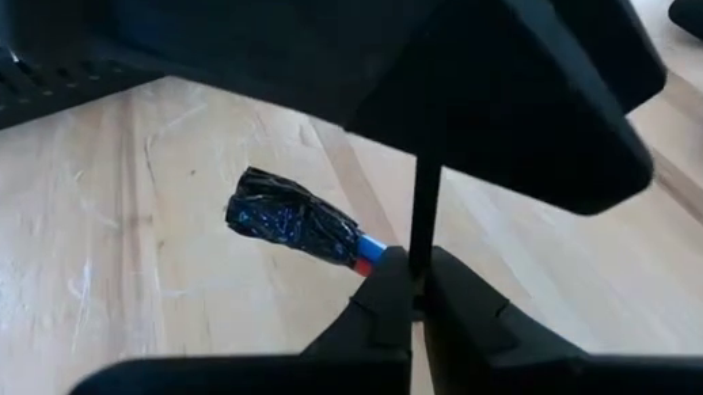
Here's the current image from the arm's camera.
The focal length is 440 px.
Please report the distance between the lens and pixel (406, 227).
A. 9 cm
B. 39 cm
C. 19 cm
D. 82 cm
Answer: C
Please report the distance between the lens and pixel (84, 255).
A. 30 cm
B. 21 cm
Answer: B
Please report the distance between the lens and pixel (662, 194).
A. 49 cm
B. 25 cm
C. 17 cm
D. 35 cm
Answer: C
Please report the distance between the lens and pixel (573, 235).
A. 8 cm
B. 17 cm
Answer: B
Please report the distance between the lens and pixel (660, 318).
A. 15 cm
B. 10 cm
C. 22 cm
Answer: A
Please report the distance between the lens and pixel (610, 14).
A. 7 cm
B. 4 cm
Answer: A
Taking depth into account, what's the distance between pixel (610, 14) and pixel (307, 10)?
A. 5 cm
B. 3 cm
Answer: A
